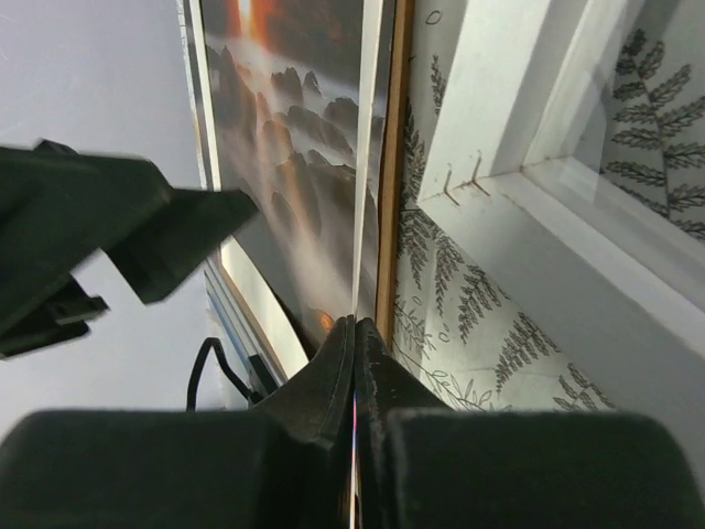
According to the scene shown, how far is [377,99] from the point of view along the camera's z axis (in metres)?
0.154

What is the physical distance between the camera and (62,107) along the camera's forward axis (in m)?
0.445

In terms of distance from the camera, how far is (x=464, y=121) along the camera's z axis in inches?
3.47

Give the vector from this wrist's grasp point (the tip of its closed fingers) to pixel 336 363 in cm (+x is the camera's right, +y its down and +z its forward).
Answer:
(-0.4, 0.1, -4.6)

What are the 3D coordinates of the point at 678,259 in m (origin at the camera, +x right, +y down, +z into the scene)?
(0.052, -0.001, 0.075)

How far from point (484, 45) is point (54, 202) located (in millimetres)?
125

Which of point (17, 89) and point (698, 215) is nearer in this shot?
point (698, 215)

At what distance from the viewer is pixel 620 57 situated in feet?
0.281

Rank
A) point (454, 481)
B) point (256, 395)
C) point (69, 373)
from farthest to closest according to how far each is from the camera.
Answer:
point (69, 373)
point (256, 395)
point (454, 481)

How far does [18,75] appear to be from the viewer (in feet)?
1.375

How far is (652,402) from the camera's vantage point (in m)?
0.066

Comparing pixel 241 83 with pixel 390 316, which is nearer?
pixel 390 316

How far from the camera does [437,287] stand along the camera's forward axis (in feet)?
0.505

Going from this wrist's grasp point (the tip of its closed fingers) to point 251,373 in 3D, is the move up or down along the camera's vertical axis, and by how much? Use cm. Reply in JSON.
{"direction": "down", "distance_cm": 7.4}

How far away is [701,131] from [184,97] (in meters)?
0.496

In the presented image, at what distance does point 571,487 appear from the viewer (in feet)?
0.097

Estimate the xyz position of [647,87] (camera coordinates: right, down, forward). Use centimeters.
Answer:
(5.2, -3.1, 8.3)

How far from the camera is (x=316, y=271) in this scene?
0.239 meters

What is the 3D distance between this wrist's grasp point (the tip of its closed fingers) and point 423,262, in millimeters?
32

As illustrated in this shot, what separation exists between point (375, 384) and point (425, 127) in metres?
0.083

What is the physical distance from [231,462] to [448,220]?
76mm

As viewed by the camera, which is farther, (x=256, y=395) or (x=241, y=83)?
(x=256, y=395)

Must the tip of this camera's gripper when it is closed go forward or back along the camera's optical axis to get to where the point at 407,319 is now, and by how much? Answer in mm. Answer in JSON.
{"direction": "forward", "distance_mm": 26}

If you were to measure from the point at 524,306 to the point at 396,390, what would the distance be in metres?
0.028

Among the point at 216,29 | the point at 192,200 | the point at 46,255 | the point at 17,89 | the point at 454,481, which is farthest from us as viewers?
the point at 17,89

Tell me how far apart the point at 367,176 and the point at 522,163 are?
9.1 cm

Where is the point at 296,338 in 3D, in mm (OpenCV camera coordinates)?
(-34, 46, 293)
